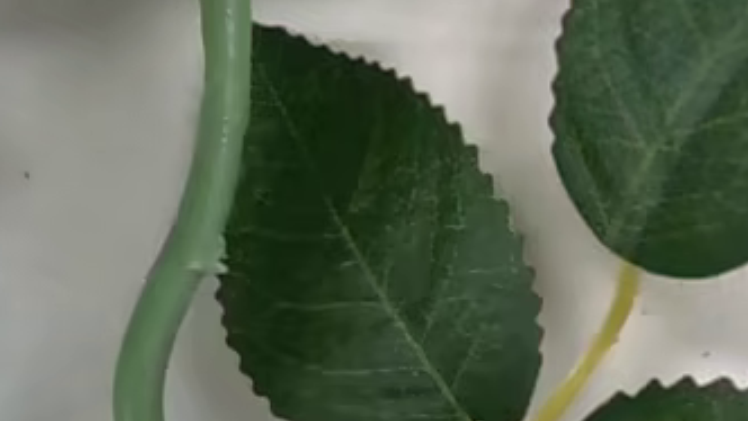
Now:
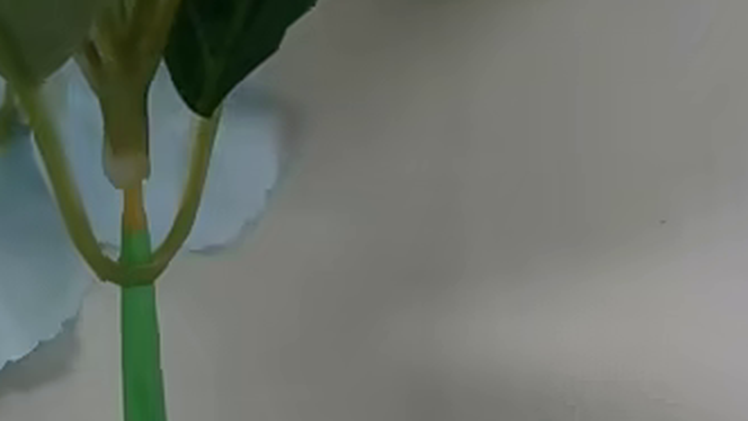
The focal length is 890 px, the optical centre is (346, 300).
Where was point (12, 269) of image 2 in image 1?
out of view
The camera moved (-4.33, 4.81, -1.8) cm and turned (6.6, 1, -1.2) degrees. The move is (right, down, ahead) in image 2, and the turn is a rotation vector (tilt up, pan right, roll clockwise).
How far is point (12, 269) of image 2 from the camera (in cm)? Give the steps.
Same point in image 1: out of view, so can't triangulate
Depth by eye ≈ 13.8 cm
